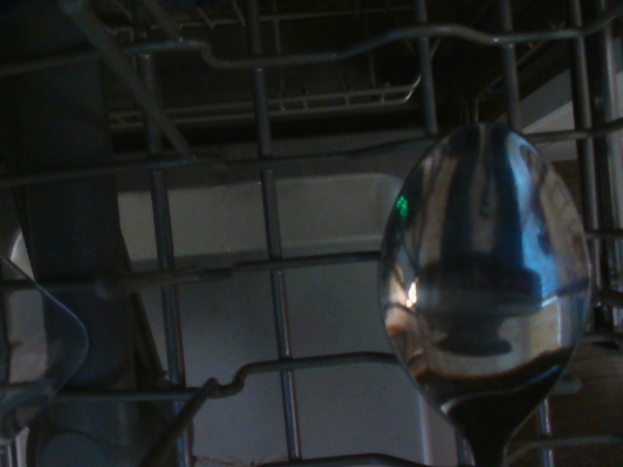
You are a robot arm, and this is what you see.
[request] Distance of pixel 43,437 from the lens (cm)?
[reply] Roughly 21.1 centimeters
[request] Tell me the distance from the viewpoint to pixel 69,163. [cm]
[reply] Roughly 20.2 centimeters
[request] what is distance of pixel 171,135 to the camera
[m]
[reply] Roughly 0.169 meters
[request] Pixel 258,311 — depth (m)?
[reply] Roughly 0.548 meters
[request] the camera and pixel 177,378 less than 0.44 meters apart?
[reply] Yes
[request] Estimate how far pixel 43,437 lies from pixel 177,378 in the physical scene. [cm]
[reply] Roughly 4.6 centimeters
